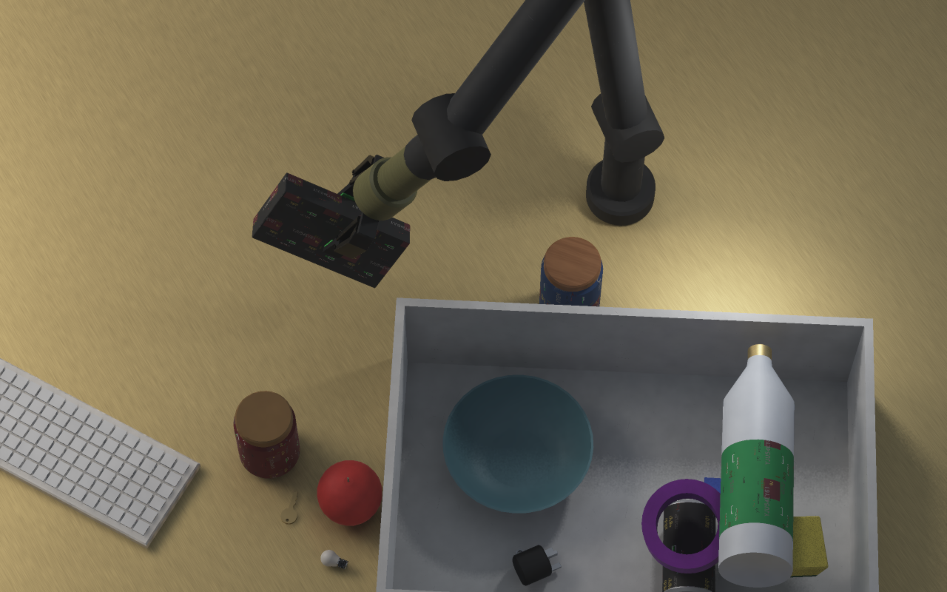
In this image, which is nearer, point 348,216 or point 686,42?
point 348,216

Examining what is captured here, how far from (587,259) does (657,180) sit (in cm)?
27.0

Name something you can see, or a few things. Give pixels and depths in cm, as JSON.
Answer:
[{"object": "bottle", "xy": [757, 476], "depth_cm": 313.0}]

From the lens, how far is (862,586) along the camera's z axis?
3188mm

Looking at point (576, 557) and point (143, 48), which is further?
point (143, 48)

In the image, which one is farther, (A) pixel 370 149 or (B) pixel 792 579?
(A) pixel 370 149

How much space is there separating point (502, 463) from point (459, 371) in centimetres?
14.5

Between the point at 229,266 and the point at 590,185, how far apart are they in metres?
0.497

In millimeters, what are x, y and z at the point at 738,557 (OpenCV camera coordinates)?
(314, 309, 3087)

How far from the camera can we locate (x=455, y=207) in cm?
354.7

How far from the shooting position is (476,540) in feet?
10.916

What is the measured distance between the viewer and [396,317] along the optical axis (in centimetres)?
328.3

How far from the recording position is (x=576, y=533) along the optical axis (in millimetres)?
3332

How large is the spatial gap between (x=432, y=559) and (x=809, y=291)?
0.630m

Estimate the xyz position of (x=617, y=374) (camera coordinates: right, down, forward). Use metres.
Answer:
(0.189, 0.104, 3.432)

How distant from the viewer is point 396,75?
143.33 inches

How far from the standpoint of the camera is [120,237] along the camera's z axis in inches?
138.81

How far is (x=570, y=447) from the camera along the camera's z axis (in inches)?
132.51
